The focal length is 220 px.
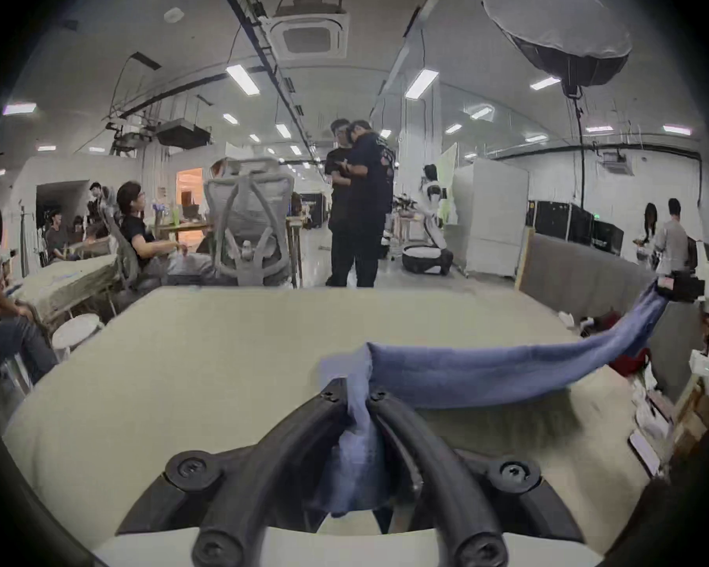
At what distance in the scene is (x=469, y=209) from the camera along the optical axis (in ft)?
9.382

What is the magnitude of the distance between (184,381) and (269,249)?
35.89 inches

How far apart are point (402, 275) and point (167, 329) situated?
2.656 meters

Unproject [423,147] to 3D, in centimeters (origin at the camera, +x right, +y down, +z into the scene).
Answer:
(182.1, -358.2, 498.6)

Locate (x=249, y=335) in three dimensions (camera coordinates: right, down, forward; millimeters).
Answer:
(-297, 148, 577)

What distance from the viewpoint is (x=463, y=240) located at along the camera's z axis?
307.9cm

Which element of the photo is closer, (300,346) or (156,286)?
(300,346)

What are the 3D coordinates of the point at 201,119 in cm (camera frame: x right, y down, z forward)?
(-448.8, -486.4, 432.0)

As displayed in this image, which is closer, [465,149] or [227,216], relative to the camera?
[227,216]

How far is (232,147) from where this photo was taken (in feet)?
16.628

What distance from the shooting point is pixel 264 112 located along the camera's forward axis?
16.225 ft

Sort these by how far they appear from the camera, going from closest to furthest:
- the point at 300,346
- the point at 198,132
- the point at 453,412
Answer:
the point at 453,412
the point at 300,346
the point at 198,132

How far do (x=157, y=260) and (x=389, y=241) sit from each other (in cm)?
342.9

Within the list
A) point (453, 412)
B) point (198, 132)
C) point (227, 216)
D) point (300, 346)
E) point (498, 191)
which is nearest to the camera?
point (453, 412)

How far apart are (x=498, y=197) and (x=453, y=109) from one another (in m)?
4.659

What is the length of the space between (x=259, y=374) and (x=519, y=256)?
3.760 meters

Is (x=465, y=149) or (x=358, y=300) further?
(x=465, y=149)

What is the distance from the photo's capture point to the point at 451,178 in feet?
10.627

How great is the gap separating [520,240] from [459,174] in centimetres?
144.0

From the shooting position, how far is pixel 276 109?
4893 mm

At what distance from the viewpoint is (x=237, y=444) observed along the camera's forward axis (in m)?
0.262

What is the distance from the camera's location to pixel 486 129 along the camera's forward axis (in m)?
5.252

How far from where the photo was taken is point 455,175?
10.729ft
